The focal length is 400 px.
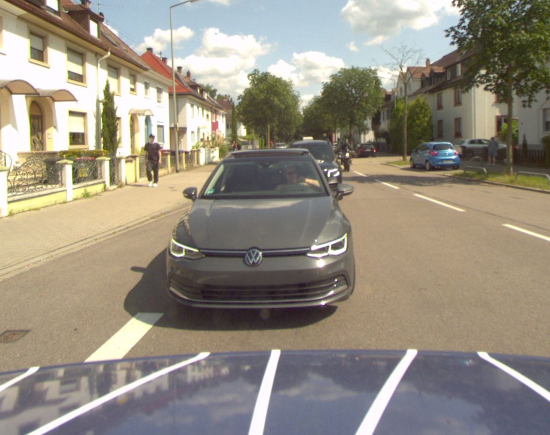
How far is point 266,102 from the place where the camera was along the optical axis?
26990 millimetres

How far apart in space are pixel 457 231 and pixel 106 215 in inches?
290

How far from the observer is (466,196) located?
471 inches

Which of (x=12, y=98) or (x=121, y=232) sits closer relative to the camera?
(x=121, y=232)

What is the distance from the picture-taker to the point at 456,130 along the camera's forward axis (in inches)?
1511

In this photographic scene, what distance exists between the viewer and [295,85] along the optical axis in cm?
4166

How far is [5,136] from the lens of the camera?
13.5m

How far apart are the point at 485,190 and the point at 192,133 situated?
103ft

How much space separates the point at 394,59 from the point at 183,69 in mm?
36180

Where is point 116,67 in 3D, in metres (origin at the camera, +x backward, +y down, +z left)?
(-21.56, -8.41, 8.96)

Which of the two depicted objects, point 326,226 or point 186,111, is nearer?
point 326,226

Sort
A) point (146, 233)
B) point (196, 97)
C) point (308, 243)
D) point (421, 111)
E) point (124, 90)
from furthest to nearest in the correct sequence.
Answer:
point (196, 97) → point (421, 111) → point (124, 90) → point (146, 233) → point (308, 243)

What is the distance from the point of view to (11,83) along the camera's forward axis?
1341 centimetres

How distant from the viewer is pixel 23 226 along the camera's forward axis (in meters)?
8.06

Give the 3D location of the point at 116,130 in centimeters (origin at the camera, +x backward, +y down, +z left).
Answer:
(-1965, -431, 795)

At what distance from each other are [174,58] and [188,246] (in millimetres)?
18024

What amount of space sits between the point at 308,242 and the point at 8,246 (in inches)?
225

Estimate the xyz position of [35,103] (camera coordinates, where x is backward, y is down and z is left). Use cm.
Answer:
(-1510, -440, 929)

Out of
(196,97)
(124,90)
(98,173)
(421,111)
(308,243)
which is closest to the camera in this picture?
(308,243)

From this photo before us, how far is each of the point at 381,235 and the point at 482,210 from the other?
11.9 ft

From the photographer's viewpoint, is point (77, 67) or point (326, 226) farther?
point (77, 67)

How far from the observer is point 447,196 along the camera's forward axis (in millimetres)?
11990

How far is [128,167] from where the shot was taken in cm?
1404
